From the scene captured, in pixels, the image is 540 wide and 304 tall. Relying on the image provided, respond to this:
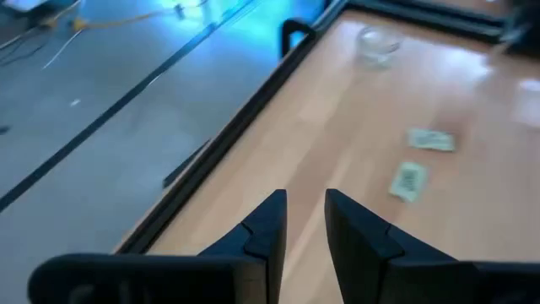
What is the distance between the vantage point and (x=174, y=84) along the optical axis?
5.904 feet

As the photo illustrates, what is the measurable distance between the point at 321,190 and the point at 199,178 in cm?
16.7

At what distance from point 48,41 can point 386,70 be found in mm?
2686

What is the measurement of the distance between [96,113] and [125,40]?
0.767 m

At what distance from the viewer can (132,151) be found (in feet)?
4.894

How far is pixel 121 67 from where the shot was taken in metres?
1.926

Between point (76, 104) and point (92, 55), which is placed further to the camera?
point (92, 55)

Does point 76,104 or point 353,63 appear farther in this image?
point 76,104

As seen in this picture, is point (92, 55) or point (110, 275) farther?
point (92, 55)

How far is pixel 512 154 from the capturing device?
0.380 metres

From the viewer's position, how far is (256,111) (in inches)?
17.31

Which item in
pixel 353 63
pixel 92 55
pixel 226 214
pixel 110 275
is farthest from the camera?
pixel 92 55

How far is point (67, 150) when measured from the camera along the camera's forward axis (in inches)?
59.92

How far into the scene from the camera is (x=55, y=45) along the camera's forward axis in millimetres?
2112

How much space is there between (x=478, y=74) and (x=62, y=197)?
1687 mm

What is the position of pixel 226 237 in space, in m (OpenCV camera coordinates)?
(-0.011, 0.020, 0.066)

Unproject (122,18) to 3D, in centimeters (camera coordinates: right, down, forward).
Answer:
(-127.4, -116.1, 230.1)

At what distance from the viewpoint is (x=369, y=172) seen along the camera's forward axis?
37.7 cm

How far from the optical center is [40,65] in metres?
1.971

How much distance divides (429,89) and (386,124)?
117 mm

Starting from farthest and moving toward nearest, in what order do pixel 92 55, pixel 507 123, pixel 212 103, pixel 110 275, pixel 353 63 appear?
1. pixel 92 55
2. pixel 212 103
3. pixel 353 63
4. pixel 507 123
5. pixel 110 275

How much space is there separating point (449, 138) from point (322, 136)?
18.6 cm

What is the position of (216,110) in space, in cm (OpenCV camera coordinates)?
(-33.8, -26.8, 164.7)
